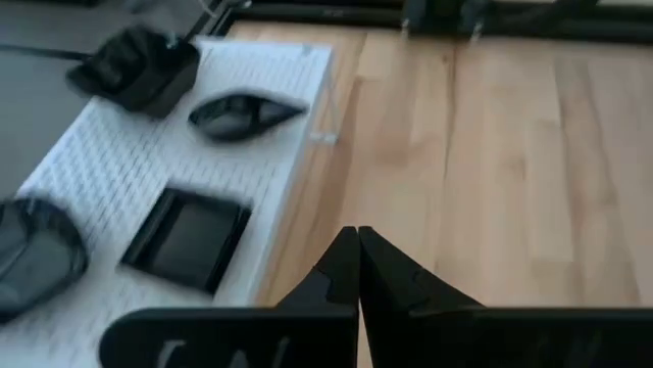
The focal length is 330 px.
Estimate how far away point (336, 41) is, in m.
0.54
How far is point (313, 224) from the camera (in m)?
0.38
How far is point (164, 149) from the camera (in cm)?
26.3
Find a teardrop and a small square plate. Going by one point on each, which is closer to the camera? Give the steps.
Teardrop: at (246, 115), depth ≈ 24.8 cm
Small square plate: at (189, 237), depth ≈ 20.8 cm
Comparison: 20.8 < 24.8
Closer to the camera: small square plate
